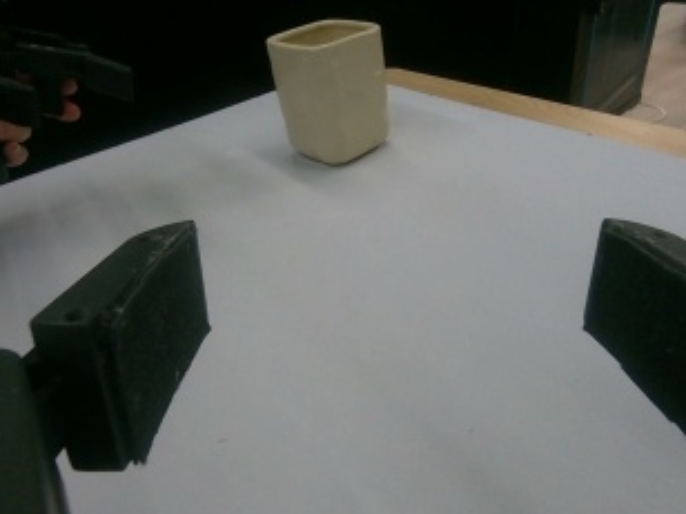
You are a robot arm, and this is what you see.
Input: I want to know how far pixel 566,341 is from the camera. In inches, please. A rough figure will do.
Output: 10 inches
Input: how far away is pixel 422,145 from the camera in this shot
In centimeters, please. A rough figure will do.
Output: 46 centimeters
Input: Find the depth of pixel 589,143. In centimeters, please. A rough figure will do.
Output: 42 centimeters
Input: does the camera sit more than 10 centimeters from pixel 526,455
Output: yes
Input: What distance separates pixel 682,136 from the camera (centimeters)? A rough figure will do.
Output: 44 centimeters
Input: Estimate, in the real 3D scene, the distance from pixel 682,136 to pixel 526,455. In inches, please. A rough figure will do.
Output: 16 inches
